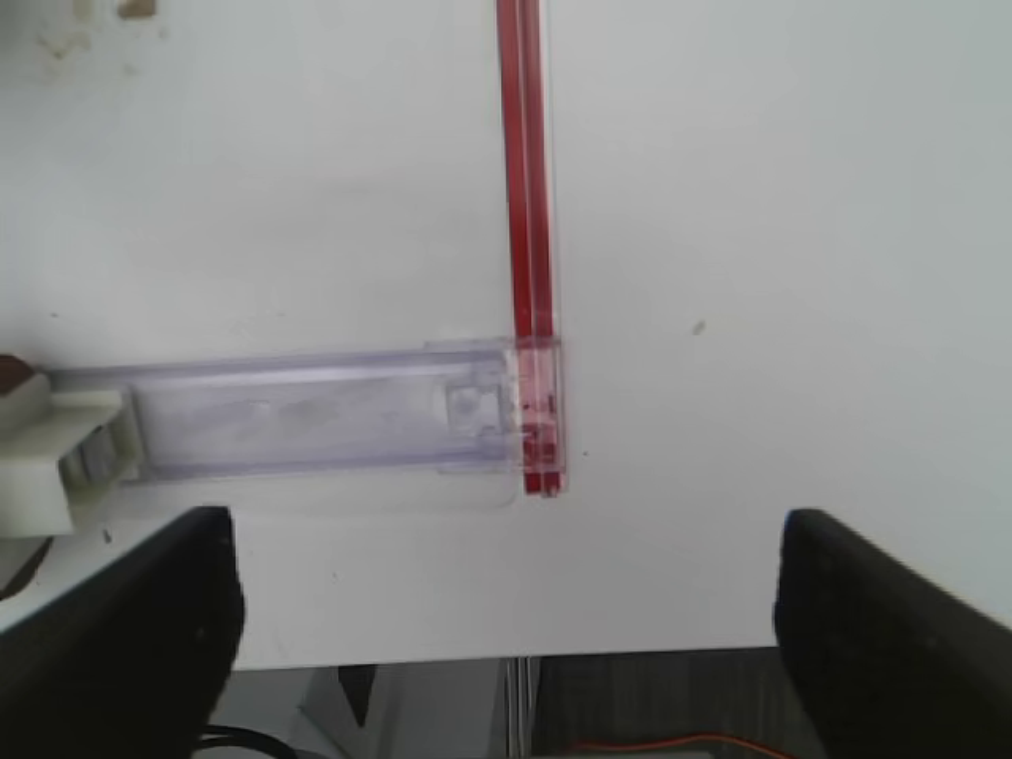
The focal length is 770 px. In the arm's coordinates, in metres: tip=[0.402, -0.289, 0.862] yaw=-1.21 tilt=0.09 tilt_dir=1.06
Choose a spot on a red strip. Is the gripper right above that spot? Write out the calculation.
Red strip: pixel (539, 241)
Where the gripper would land: (527, 369)
Error right in the picture ≈ 0.002 m
Error up in the picture ≈ 0.034 m
Picture right, in the arm's axes = (cos(yaw), sin(yaw)) = (cos(-1.21), sin(-1.21)) = (0.353, -0.936)
Picture up, in the arm's axes = (-sin(yaw), cos(yaw)) = (0.936, 0.353)
Move = error right × picture right + error up × picture up = 0.002 × (0.353, -0.936) + 0.034 × (0.936, 0.353) = (0.033, 0.010) m
New position = tip + move = (0.402, -0.289) + (0.033, 0.010) = (0.435, -0.279) m
Length of the move = √(0.033² + 0.010²) = 0.034 m
Lined up (within 0.02 m)? 0.034 ≥ 0.02, so no
